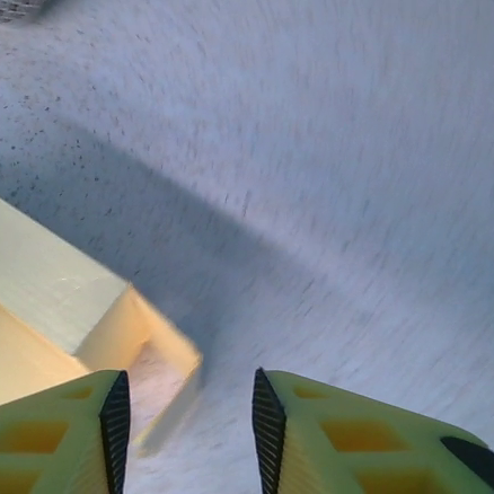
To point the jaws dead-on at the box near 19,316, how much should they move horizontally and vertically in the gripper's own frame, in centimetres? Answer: 7.3 cm left / 4.6 cm down
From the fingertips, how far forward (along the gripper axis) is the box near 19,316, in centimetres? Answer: 8.5 cm
